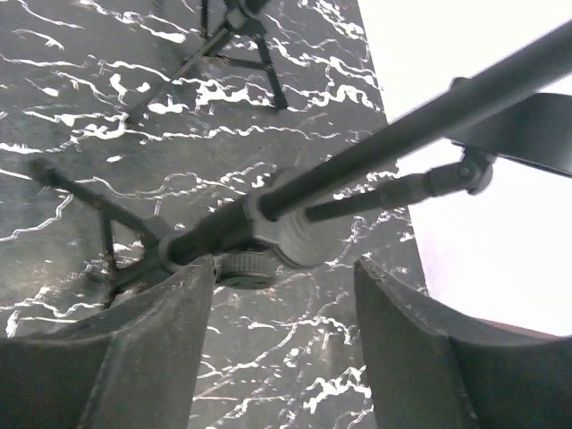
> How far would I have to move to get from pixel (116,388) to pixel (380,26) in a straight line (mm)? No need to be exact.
599
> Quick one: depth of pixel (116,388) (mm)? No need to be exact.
66
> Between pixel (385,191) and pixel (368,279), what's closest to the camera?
pixel (368,279)
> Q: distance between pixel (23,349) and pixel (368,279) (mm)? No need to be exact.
100
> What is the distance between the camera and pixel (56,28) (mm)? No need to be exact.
254
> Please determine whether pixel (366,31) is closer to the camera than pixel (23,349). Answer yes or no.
no
